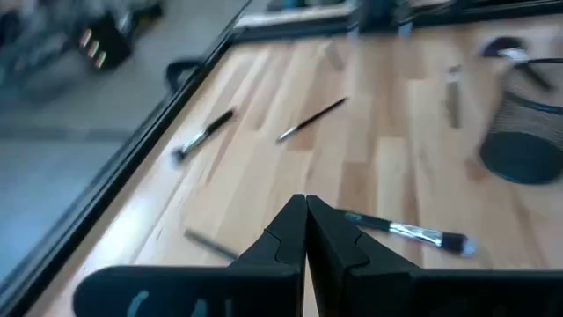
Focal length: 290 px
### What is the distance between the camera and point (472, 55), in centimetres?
Somewhere near 49.2 centimetres.

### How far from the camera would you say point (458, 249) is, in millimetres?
Its depth is about 266 millimetres.

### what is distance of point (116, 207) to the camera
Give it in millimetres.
Maybe 399 millimetres.

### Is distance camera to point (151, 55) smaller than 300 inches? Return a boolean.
True

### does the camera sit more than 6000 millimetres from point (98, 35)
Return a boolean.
False

